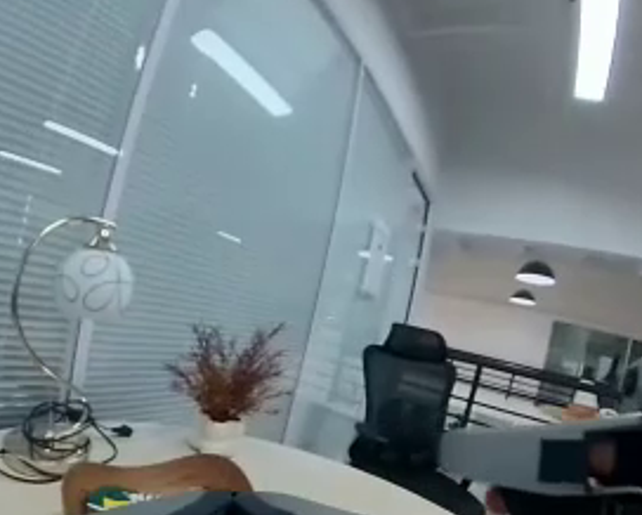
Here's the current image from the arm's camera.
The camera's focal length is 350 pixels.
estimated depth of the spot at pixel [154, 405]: 0.837 m
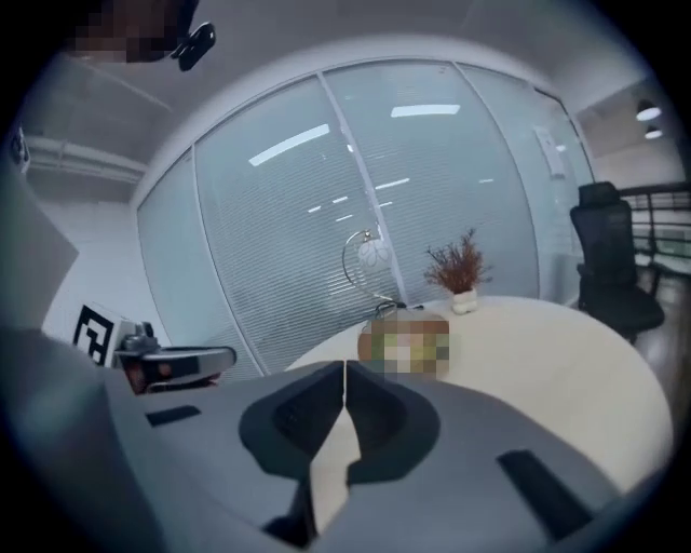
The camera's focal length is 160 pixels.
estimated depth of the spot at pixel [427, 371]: 0.287 m
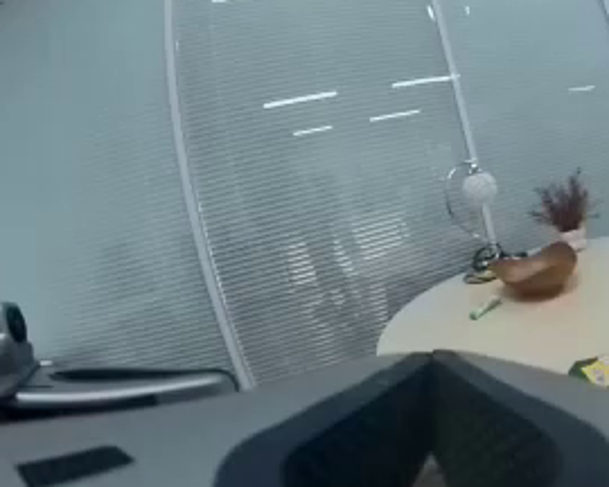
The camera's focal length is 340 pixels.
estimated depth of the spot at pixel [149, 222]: 1.248 m
